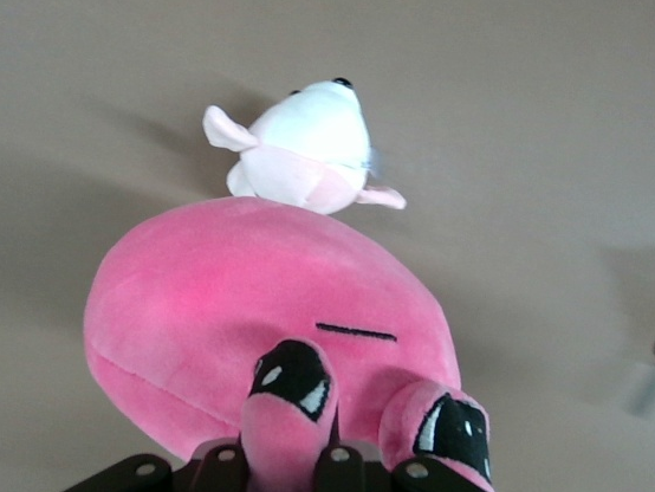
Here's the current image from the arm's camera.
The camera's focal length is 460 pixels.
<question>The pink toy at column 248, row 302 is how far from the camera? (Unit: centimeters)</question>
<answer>17.5cm.</answer>
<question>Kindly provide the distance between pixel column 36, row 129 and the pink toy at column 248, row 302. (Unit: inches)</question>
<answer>Somewhere around 14.6in.</answer>
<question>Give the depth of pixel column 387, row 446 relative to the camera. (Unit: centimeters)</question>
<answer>Depth: 14.7cm.</answer>
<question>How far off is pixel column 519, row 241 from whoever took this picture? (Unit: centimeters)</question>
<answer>Pixel column 519, row 241 sits about 60.8cm away.</answer>
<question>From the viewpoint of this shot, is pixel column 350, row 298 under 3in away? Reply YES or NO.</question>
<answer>NO</answer>
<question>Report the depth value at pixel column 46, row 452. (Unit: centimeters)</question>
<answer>Roughly 48.5cm.</answer>
